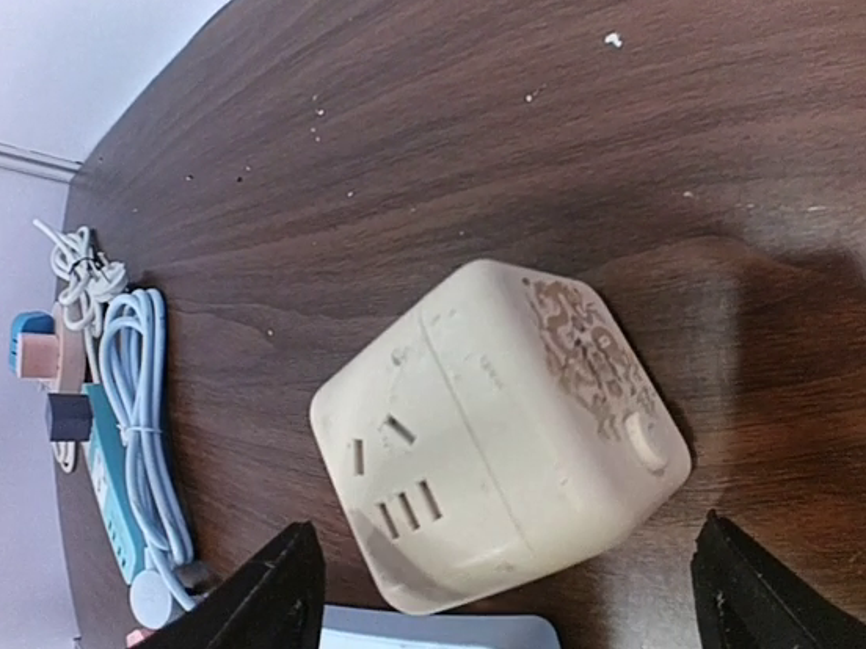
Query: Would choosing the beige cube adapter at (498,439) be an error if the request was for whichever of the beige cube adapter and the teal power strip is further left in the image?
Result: Yes
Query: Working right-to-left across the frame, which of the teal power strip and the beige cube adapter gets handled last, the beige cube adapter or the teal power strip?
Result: The teal power strip
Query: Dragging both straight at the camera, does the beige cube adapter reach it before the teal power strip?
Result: Yes
